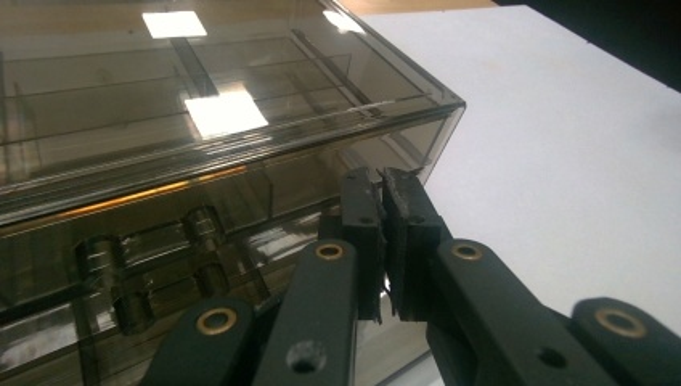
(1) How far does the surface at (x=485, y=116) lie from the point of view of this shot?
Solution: 13.1 in
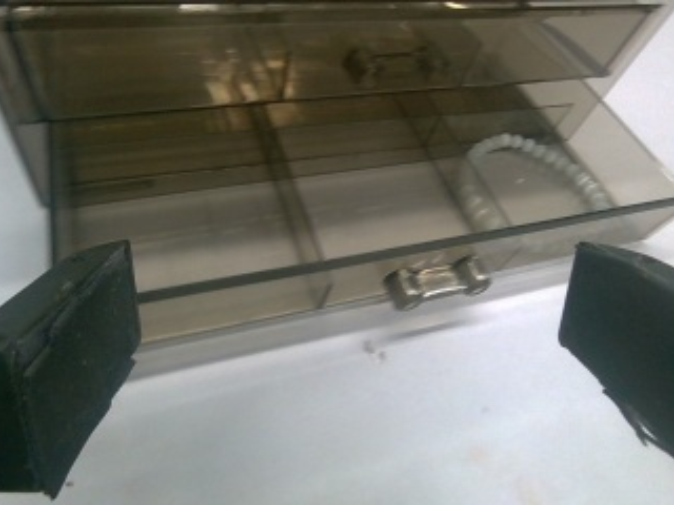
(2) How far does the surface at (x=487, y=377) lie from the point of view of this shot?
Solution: 5.9 in
